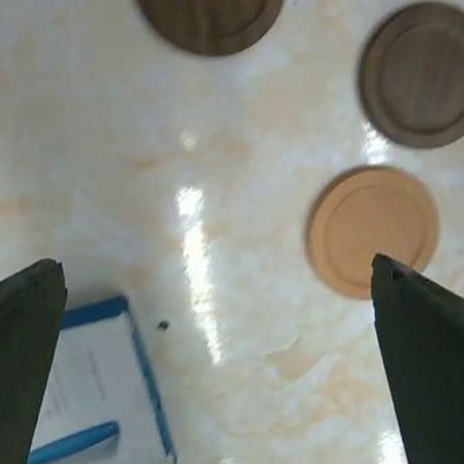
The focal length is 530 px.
Estimate the camera's range to the light wooden round coaster near column 377, row 209. Answer in m. Return JSON. Answer: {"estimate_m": 0.342}
Operator check: the light wooden round coaster near column 377, row 209 left or right of TCP? Return JSON. Answer: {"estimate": "right"}
Should the TCP slide left or right to align with the blue pen? Return JSON. Answer: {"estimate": "left"}
What distance along the pointing axis separates the jaws from the blue pen? Answer in m. Return JSON. Answer: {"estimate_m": 0.011}
